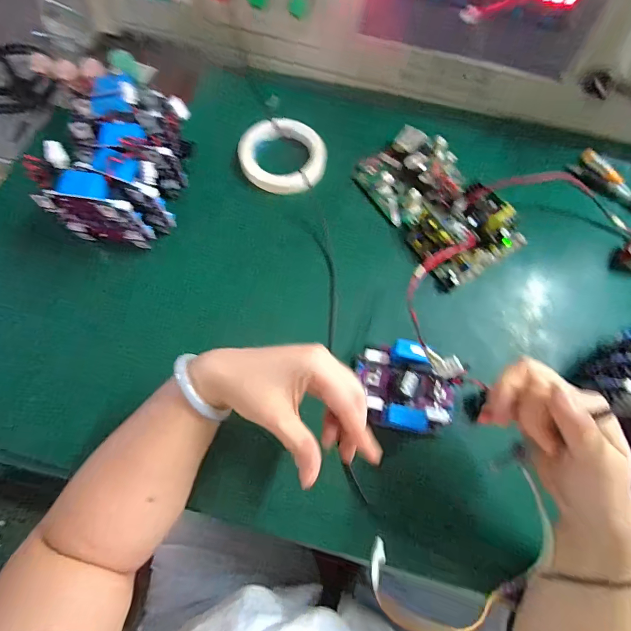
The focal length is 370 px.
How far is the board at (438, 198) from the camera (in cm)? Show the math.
Edge pixels: (396, 134), (498, 262)
Real size ≈ 19.7 cm
Apparent size = sqrt((498 - 396)^2 + (262 - 134)^2) = 164 px
Distance = focal length * real size / apparent size = 370 * 19.7 / 164 = 44.4 cm
